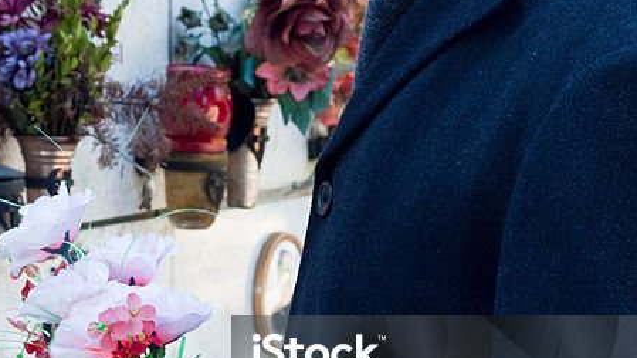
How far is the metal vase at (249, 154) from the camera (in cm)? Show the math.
Endpoints: (257, 100), (236, 209)
Real size: about 19.2 cm
Apparent size = sqrt((257 - 236)^2 + (209 - 100)^2) = 111 px
Focal length: about 1970 px
Distance = focal length * real size / apparent size = 1970 * 19.2 / 111 = 340.8 cm
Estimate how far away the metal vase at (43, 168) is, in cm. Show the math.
Endpoints: (31, 135), (31, 202)
Real size: about 9.7 cm
Apparent size = 202 - 135 = 67 px
Distance = focal length * real size / apparent size = 1970 * 9.7 / 67 = 285.2 cm
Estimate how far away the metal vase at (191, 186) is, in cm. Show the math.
Endpoints: (196, 154), (196, 229)
Real size: about 12.3 cm
Apparent size = 229 - 154 = 75 px
Distance = focal length * real size / apparent size = 1970 * 12.3 / 75 = 323.1 cm
